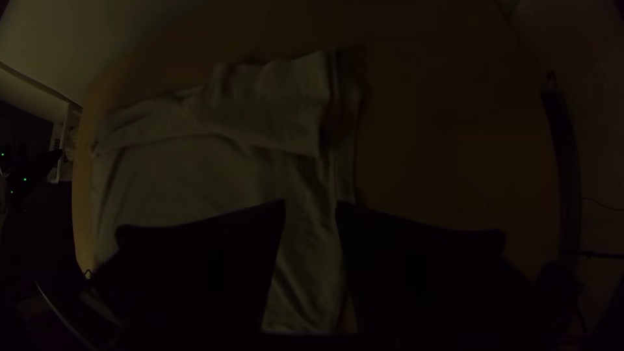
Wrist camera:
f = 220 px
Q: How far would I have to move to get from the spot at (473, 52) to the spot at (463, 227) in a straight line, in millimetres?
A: 230 millimetres
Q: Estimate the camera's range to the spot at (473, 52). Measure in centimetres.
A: 22.7 centimetres
